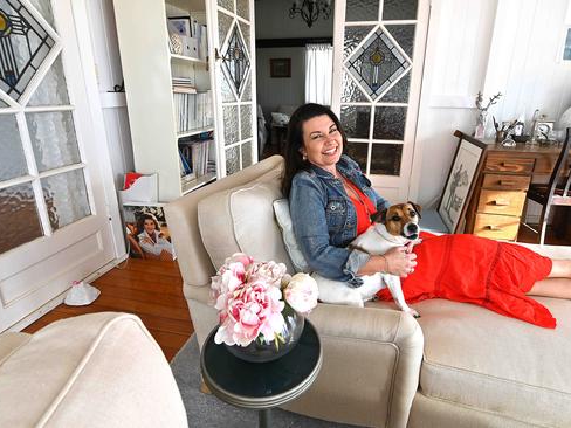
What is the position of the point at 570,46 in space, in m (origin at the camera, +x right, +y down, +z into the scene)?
(2.08, -1.22, 2.43)

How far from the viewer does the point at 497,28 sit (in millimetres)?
2431

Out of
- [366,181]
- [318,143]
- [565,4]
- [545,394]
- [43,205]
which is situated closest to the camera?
[545,394]

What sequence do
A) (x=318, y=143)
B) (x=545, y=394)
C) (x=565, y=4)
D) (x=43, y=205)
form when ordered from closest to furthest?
(x=545, y=394) < (x=318, y=143) < (x=43, y=205) < (x=565, y=4)

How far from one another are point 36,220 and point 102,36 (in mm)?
1162

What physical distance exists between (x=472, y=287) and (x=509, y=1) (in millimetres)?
2274

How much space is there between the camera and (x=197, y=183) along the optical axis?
275 cm

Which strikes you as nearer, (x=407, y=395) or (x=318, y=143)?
(x=407, y=395)

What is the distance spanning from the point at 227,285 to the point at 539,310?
1.04 m

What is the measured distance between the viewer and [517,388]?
904 millimetres

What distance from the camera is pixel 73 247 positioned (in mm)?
2182

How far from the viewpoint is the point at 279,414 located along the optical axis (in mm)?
1300

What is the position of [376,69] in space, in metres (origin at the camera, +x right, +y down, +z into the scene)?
(0.72, -1.13, 2.74)

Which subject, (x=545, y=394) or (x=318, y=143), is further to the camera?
(x=318, y=143)

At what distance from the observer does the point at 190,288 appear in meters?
1.19

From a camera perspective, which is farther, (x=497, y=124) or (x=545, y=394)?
(x=497, y=124)

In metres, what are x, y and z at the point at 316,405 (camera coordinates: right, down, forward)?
(0.10, 0.61, 1.14)

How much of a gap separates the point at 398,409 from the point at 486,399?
0.25 metres

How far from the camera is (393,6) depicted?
2.57 meters

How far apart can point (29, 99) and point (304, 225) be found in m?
1.61

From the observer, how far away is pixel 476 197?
236cm

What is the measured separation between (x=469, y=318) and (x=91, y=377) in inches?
43.7

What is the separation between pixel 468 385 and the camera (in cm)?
95
